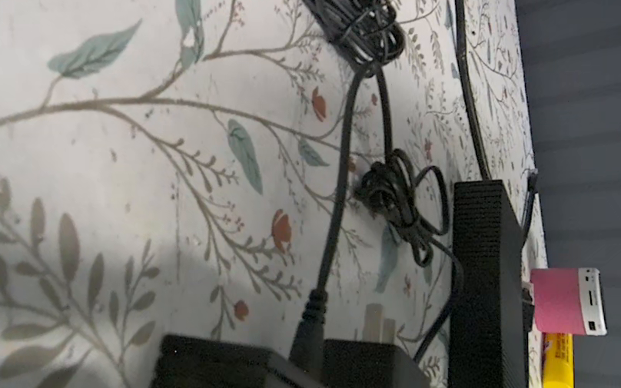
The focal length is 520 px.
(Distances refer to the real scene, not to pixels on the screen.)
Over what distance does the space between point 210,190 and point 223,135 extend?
0.052ft

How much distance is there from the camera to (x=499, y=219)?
0.335m

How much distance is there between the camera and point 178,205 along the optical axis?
0.396ft

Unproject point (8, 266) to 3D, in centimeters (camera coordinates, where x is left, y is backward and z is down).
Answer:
(5.2, -8.0, 1.2)

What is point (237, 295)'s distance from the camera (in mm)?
138

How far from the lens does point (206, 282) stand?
12.7 centimetres

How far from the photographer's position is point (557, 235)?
765mm

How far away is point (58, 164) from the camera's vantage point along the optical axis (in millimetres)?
91

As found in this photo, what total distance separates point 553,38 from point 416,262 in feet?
1.985

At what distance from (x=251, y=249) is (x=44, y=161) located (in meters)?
0.070

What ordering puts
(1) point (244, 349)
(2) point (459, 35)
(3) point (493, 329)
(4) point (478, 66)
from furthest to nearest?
(4) point (478, 66)
(2) point (459, 35)
(3) point (493, 329)
(1) point (244, 349)

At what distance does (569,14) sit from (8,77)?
2.637ft

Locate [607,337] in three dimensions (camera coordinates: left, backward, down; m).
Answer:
(-0.358, -0.744, 0.165)

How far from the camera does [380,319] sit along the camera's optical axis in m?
0.203

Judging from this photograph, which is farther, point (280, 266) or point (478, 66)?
point (478, 66)

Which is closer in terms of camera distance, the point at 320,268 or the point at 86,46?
the point at 86,46

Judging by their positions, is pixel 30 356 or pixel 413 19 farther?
pixel 413 19

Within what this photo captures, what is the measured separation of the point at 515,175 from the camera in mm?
583

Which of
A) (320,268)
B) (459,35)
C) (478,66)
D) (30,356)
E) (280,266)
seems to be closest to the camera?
(30,356)

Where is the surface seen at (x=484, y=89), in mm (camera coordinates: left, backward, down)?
(-145, -487, -87)

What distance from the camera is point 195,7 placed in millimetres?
132

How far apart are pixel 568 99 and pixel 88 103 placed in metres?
0.766
